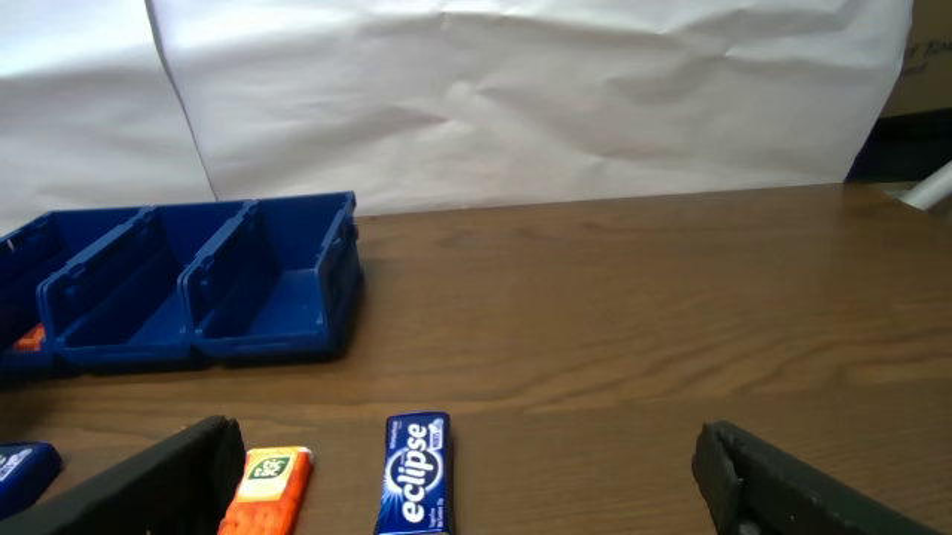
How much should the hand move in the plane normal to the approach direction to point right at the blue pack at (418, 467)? 3.2 centimeters to the left and 14.5 centimeters down.
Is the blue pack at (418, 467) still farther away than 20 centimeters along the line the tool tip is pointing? No.
